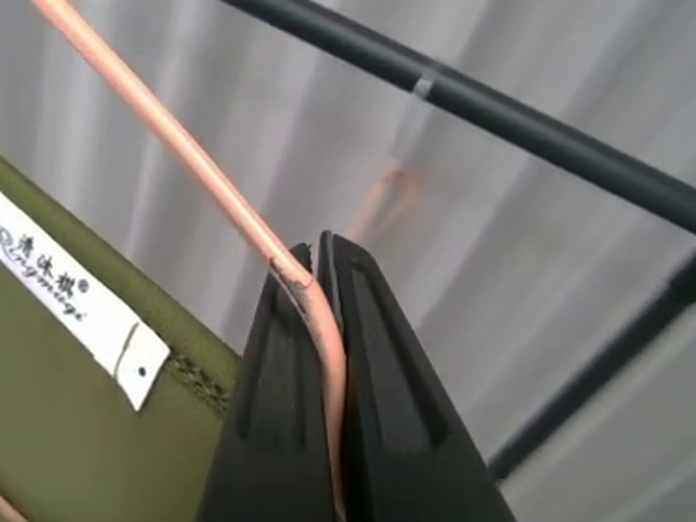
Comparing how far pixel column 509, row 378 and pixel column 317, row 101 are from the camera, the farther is pixel column 509, row 378.
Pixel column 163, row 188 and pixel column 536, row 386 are 0.85 metres apart.
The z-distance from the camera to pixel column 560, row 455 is 1.33 metres.
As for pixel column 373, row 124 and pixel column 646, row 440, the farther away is pixel column 646, row 440.
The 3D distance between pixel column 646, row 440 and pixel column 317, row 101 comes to 0.92 metres.
